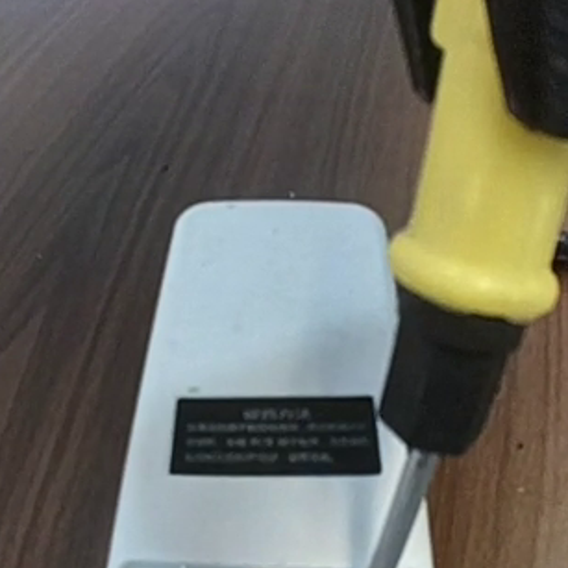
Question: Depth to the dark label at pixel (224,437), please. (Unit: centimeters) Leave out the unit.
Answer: 10.9

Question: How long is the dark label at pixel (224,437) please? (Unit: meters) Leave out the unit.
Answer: 0.036

